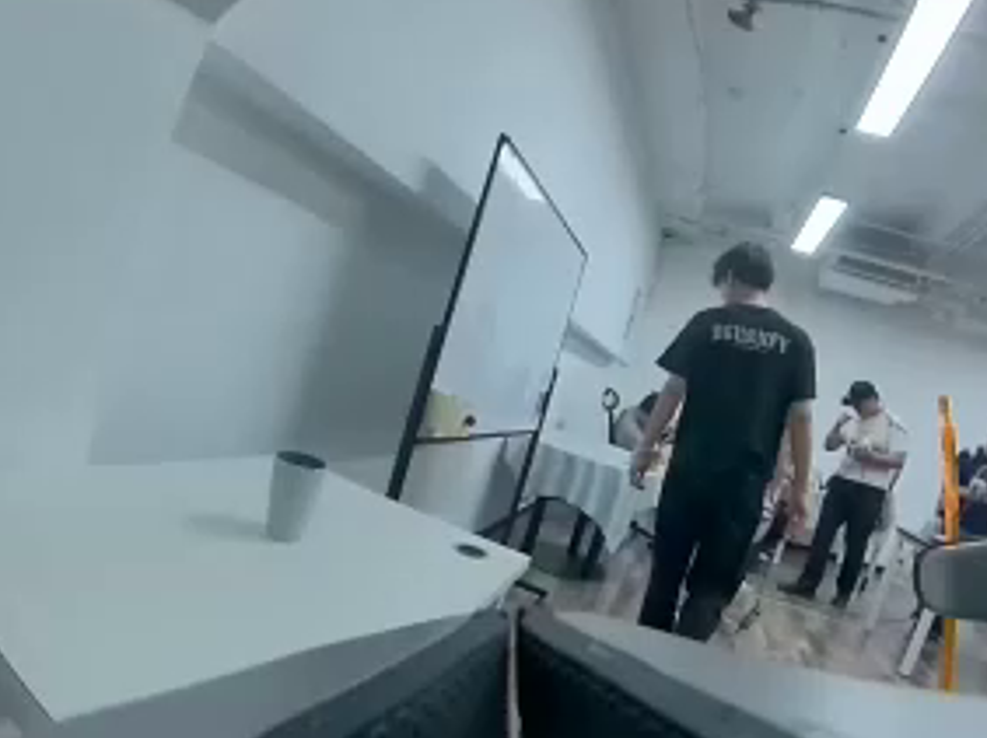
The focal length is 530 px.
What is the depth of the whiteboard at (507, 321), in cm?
181.7
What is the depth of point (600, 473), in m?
2.515
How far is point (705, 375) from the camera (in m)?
1.630
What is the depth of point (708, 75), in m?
3.072
